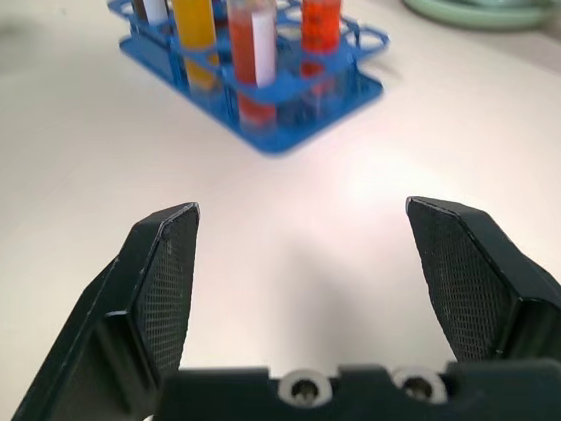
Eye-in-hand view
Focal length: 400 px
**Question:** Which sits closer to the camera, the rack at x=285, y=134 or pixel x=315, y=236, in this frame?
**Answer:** Pixel x=315, y=236 is nearer.

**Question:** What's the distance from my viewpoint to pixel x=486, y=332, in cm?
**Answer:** That's 7.0 centimetres.

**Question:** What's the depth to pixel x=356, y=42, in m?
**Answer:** Somewhere near 0.302 metres.

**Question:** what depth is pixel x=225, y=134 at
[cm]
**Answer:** It's roughly 28.7 centimetres from the lens.

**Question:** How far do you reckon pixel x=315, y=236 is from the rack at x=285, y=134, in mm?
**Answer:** ~97 millimetres

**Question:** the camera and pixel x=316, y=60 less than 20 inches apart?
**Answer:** Yes

